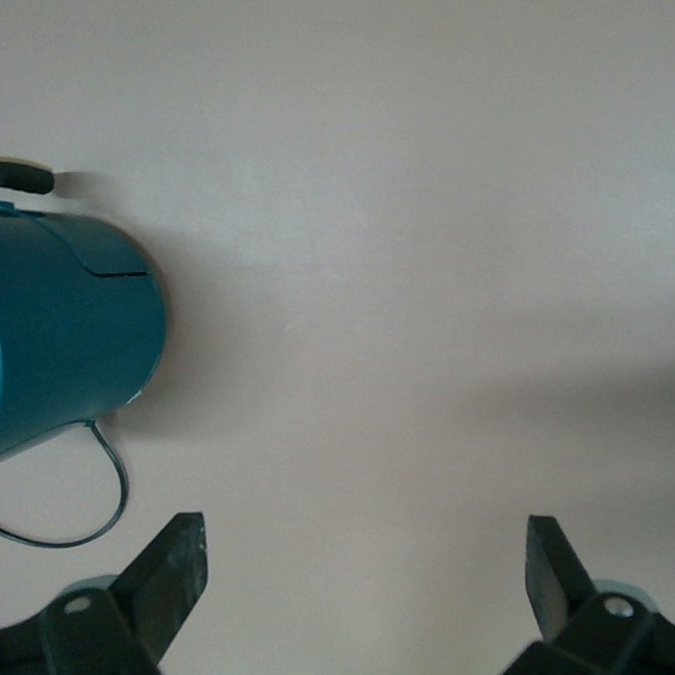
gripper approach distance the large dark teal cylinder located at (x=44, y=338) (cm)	25.6
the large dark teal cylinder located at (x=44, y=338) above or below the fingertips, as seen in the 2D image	above
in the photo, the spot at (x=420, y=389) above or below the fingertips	above
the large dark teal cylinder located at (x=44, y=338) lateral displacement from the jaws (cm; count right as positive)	-26.3
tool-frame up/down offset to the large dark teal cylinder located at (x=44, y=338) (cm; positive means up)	4.4
